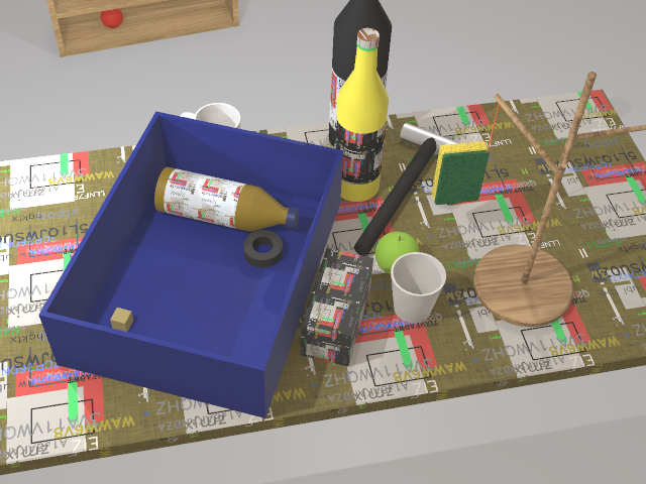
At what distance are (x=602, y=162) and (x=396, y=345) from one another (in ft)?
1.716

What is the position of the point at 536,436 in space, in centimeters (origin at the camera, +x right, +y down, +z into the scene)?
(46.1, 42.0, 196.9)

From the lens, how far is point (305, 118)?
2.589 meters

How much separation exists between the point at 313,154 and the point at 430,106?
1325mm

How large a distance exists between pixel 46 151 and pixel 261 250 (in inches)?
51.00

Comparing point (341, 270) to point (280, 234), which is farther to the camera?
point (280, 234)

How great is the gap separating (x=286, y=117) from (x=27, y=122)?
72.2cm

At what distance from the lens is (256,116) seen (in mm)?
2589

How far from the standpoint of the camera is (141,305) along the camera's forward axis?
131.8 centimetres

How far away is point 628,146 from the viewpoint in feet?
5.127

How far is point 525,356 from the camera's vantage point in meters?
1.284

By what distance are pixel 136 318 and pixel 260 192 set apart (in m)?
0.264

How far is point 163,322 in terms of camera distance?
51.17 inches

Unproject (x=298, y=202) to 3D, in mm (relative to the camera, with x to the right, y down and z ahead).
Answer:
(-39, -64, 1455)

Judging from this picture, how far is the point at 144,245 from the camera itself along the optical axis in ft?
4.556

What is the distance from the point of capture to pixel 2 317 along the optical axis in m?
1.301

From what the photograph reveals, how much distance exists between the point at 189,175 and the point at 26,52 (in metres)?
1.584

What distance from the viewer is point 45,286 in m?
1.337

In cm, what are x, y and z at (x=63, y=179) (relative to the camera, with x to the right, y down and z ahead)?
(-42.1, -10.0, 147.5)

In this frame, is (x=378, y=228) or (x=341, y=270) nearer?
(x=341, y=270)
